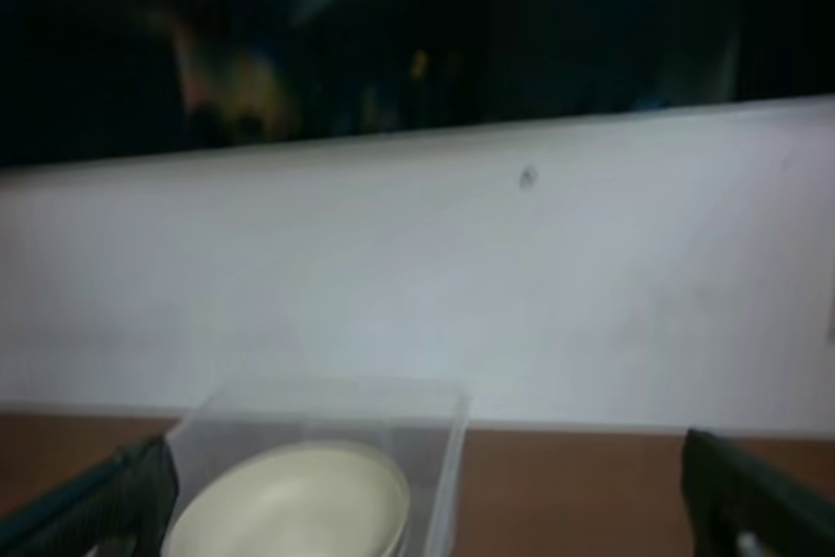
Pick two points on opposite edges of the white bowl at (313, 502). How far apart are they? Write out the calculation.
Real size: about 20.0 cm
Edge pixels: (195, 499), (408, 499)
Apparent size = 408 - 195 = 213 px
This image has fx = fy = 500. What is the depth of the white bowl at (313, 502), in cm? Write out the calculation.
Depth = focal length * real size / apparent size = 500 * 20.0 / 213 = 46.9 cm
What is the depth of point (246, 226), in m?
0.693
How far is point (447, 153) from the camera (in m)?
0.612
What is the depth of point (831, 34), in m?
0.491
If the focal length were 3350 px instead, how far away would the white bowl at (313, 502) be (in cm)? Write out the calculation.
Depth = focal length * real size / apparent size = 3350 * 20.0 / 213 = 314.6 cm
